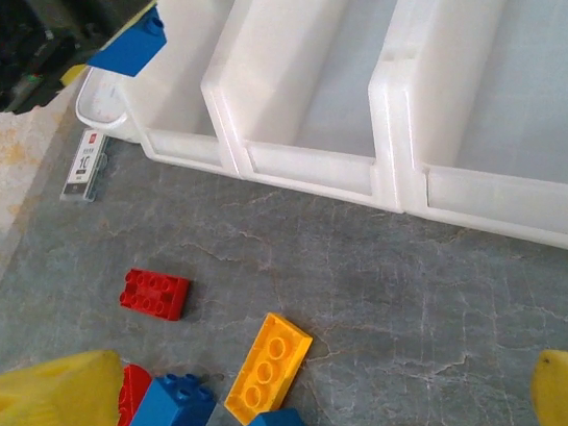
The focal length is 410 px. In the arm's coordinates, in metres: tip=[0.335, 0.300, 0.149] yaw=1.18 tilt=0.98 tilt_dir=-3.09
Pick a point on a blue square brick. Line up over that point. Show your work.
Blue square brick: pixel (171, 414)
Spot straight below the gripper: (471, 377)
Offset right in the picture ≈ -0.172 m
Offset up in the picture ≈ -0.021 m
Picture right, in the arm's axes = (cos(yaw), sin(yaw)) = (cos(1.18), sin(1.18)) = (0.381, 0.925)
Picture up, in the arm's axes = (-sin(yaw), cos(yaw)) = (-0.925, 0.381)
Move = offset right × picture right + offset up × picture up = -0.172 × (0.381, 0.925) + (-0.021) × (-0.925, 0.381) = (-0.046, -0.167) m
New position = tip + move = (0.335, 0.300) + (-0.046, -0.167) = (0.289, 0.133) m
Distance to move = √((-0.046)² + (-0.167)²) = 0.173 m
Lined up already (within 0.02 m)? 0.173 ≥ 0.02, so no
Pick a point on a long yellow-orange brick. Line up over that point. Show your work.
Long yellow-orange brick: pixel (268, 367)
Spot straight below the gripper: (471, 377)
Offset right in the picture ≈ -0.117 m
Offset up in the picture ≈ 0.006 m
Picture right, in the arm's axes = (cos(yaw), sin(yaw)) = (cos(1.18), sin(1.18)) = (0.381, 0.925)
Picture up, in the arm's axes = (-sin(yaw), cos(yaw)) = (-0.925, 0.381)
Move = offset right × picture right + offset up × picture up = -0.117 × (0.381, 0.925) + 0.006 × (-0.925, 0.381) = (-0.050, -0.106) m
New position = tip + move = (0.335, 0.300) + (-0.050, -0.106) = (0.285, 0.194) m
Distance to move = √((-0.050)² + (-0.106)²) = 0.117 m
Lined up already (within 0.02 m)? 0.117 ≥ 0.02, so no
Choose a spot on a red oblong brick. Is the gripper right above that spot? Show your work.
Red oblong brick: pixel (155, 292)
Spot straight below the gripper: (471, 377)
Offset right in the picture ≈ -0.218 m
Offset up in the picture ≈ 0.060 m
Picture right, in the arm's axes = (cos(yaw), sin(yaw)) = (cos(1.18), sin(1.18)) = (0.381, 0.925)
Picture up, in the arm's axes = (-sin(yaw), cos(yaw)) = (-0.925, 0.381)
Move = offset right × picture right + offset up × picture up = -0.218 × (0.381, 0.925) + 0.060 × (-0.925, 0.381) = (-0.139, -0.179) m
New position = tip + move = (0.335, 0.300) + (-0.139, -0.179) = (0.196, 0.121) m
Distance to move = √((-0.139)² + (-0.179)²) = 0.227 m
Lined up (within 0.02 m)? 0.227 ≥ 0.02, so no
